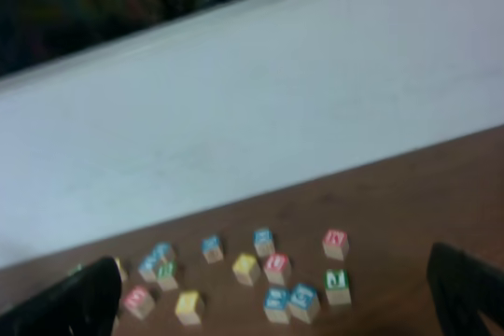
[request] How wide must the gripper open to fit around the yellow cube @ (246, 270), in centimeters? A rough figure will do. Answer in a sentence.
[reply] A gripper closing on the yellow cube @ (246, 270) needs an opening of about 4 cm.
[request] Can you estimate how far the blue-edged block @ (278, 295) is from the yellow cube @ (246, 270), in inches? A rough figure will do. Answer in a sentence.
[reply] The distance from the yellow cube @ (246, 270) to the blue-edged block @ (278, 295) is 3 in.
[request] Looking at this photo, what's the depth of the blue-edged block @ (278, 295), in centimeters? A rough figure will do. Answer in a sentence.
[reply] The blue-edged block @ (278, 295) has a depth from the camera of 41 cm.
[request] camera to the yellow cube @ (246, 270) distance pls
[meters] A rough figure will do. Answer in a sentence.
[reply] The camera is separated from the yellow cube @ (246, 270) by 0.46 m.
